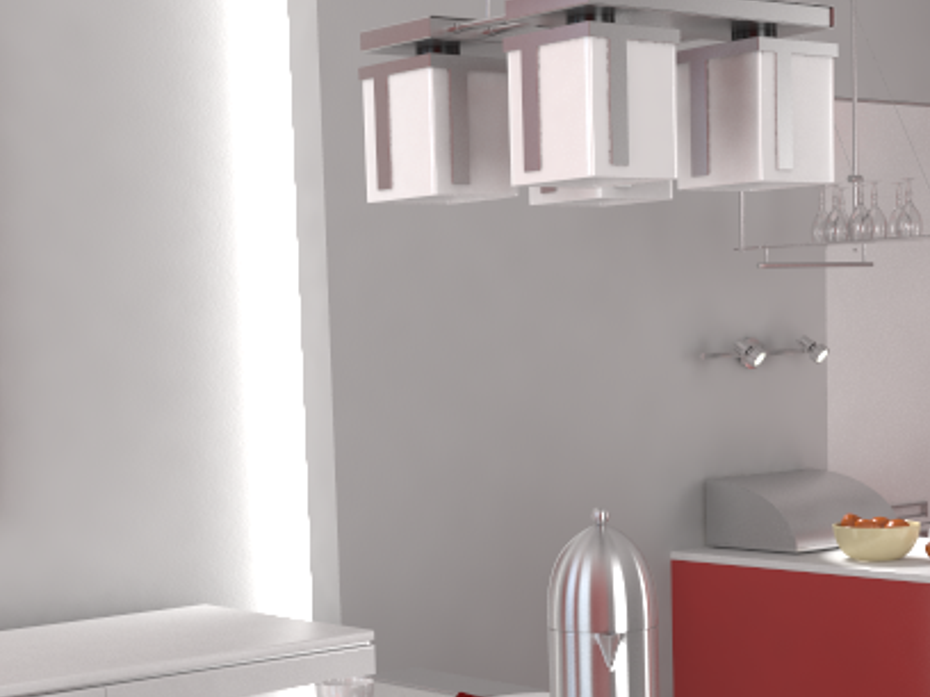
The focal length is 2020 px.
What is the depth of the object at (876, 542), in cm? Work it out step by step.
Endpoints: (834, 536), (920, 532)
Physical size ≈ 20.3 cm
Size in the image = sqrt((920 - 834)^2 + (536 - 532)^2) = 86 px
Depth = focal length * physical size / size in the image = 2020 * 20.3 / 86 = 476.8 cm
